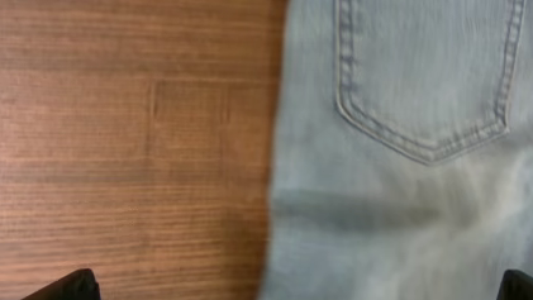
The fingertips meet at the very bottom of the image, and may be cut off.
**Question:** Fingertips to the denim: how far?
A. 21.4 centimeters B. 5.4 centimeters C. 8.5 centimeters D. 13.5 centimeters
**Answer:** A

